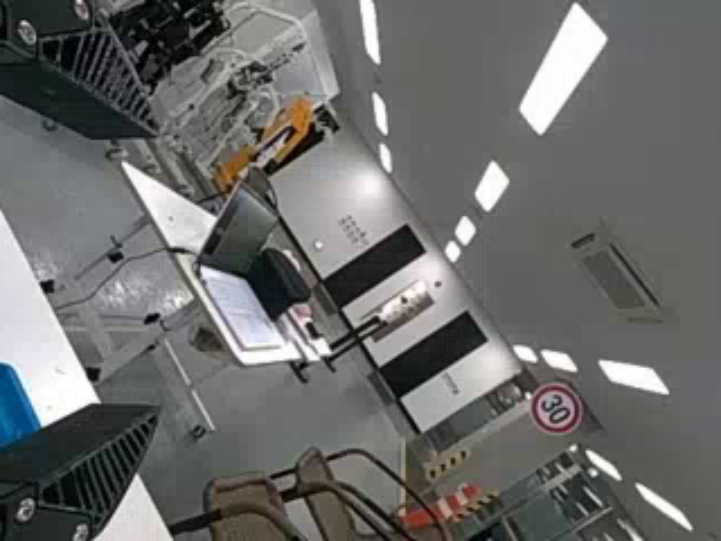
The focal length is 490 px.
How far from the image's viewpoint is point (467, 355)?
33.459ft

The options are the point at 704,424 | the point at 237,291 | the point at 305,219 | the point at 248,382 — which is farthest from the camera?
the point at 305,219

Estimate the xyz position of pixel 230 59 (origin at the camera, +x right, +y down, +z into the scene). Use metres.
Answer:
(-1.267, -2.060, 4.692)

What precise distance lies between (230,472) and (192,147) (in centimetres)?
402.1

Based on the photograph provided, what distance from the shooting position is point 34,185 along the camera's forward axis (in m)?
2.271

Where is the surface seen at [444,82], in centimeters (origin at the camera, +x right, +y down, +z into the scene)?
(82.8, -186.1, 485.4)

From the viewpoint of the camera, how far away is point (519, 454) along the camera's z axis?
7.499m

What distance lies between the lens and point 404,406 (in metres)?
10.151

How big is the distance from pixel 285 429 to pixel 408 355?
6871 millimetres

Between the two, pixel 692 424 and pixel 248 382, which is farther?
pixel 692 424

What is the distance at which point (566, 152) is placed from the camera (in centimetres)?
367.4

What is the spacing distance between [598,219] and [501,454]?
487.0cm

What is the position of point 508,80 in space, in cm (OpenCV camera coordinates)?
(112.4, -145.9, 377.9)

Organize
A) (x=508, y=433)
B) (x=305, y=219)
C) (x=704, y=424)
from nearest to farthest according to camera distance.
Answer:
(x=704, y=424), (x=508, y=433), (x=305, y=219)

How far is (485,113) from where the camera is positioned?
14.768ft

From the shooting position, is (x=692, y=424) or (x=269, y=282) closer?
(x=269, y=282)

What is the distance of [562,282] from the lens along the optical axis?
5.314 m

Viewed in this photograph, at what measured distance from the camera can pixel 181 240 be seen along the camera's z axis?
122.0cm

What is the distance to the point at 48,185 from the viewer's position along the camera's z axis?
7.839ft

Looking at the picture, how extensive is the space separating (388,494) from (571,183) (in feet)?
11.763

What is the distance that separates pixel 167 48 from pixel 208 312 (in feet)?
8.582

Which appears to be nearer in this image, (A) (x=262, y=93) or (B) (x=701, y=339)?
(B) (x=701, y=339)

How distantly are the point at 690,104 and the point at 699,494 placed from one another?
490.4 centimetres
